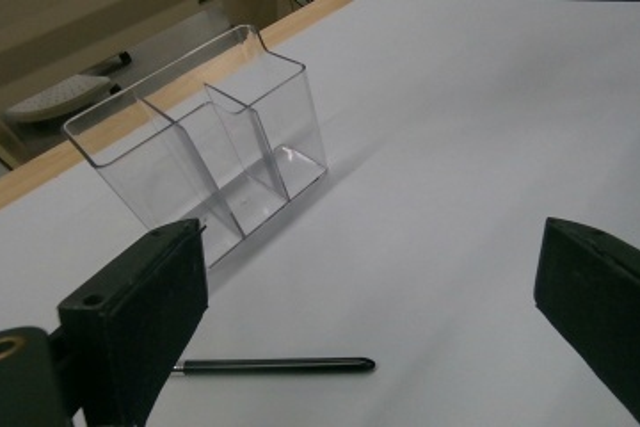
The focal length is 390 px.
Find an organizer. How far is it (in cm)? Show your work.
Location: (201, 145)
Opposite edges: (126, 205), (299, 63)
Span in the image = √((299 − 126)² + (205 − 63)²) = 224 px
True span ≈ 12.8 cm
Depth = focal length × true span ÷ span in the image = 390 × 12.8 ÷ 224 = 22.3 cm
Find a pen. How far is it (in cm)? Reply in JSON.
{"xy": [326, 365], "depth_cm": 19.7}
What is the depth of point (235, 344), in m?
0.217
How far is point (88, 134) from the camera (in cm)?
21.4
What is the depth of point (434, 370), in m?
0.190
